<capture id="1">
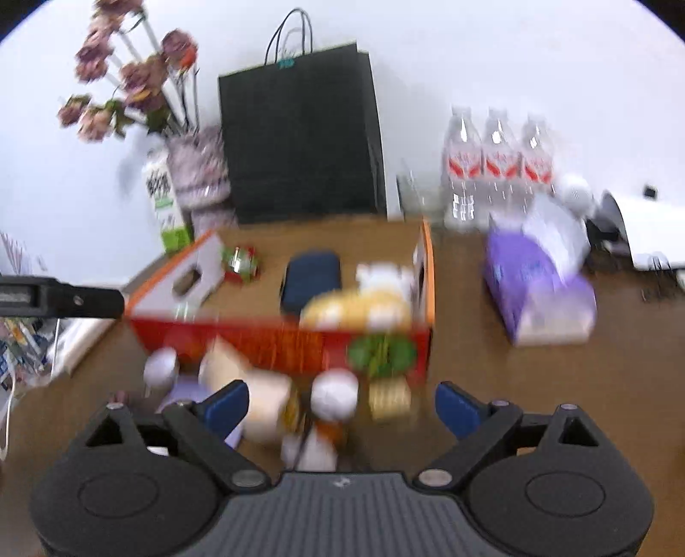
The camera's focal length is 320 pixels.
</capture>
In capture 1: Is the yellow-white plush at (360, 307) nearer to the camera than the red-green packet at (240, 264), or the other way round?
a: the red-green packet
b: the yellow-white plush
b

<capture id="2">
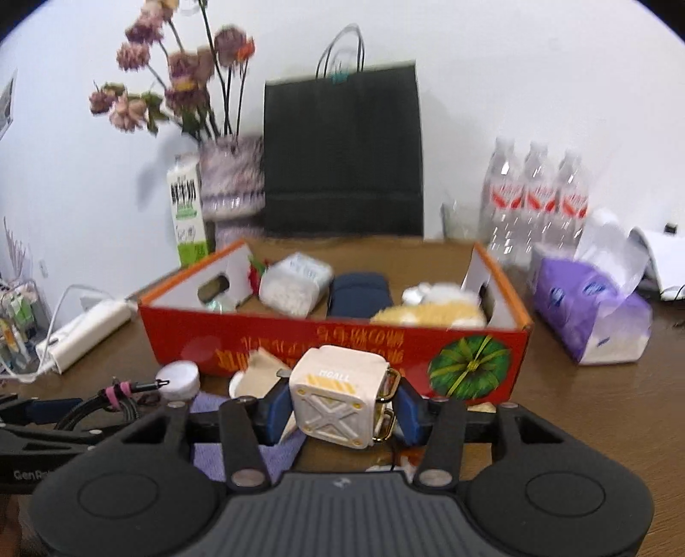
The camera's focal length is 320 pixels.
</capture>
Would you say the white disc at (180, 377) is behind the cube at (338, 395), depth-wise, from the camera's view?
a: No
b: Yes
b

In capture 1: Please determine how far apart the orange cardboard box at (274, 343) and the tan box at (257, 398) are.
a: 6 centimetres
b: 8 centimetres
a

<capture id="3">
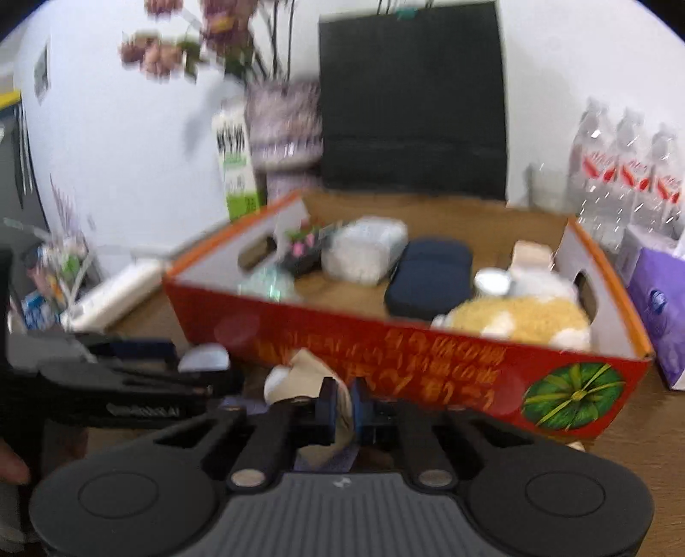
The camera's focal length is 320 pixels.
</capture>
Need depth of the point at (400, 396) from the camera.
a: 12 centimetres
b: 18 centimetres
b

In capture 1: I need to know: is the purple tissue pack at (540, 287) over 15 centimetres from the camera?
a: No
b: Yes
b

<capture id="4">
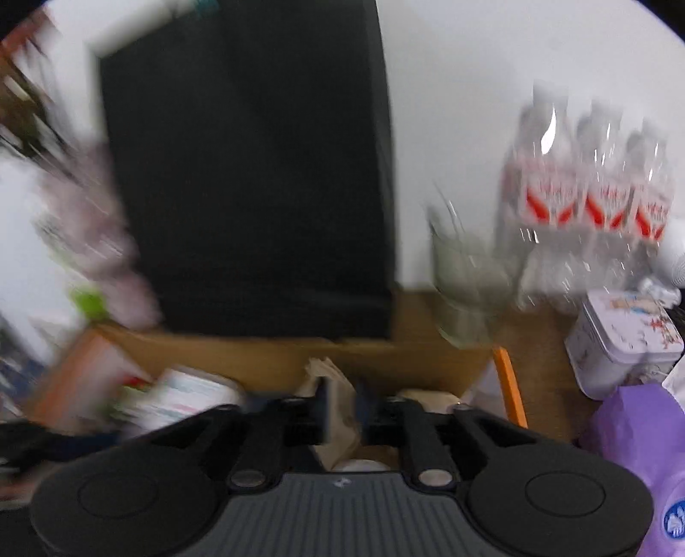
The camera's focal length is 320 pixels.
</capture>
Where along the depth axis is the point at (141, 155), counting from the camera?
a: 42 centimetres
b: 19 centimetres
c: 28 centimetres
b

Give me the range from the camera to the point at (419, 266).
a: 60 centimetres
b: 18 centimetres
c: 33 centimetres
c

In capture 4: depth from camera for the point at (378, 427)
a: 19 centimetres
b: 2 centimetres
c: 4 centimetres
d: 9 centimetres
d

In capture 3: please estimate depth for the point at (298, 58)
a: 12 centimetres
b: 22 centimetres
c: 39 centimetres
c

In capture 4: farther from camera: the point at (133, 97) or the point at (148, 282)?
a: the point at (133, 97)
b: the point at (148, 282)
b

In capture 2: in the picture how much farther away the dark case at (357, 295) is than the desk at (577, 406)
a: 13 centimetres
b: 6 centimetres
a

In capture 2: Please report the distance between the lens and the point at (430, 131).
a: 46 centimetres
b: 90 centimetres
a

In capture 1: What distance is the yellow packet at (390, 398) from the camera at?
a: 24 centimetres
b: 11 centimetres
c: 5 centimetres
a

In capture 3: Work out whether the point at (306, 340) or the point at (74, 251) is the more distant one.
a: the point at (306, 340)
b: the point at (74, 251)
b

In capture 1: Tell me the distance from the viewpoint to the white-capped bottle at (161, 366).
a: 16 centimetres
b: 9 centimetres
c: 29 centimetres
c

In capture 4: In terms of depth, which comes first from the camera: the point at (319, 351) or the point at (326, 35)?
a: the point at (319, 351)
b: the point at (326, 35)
b

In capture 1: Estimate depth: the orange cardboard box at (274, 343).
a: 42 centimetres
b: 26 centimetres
b

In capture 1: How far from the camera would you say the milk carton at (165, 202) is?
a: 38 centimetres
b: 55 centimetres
b

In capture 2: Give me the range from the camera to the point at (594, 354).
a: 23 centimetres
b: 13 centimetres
a

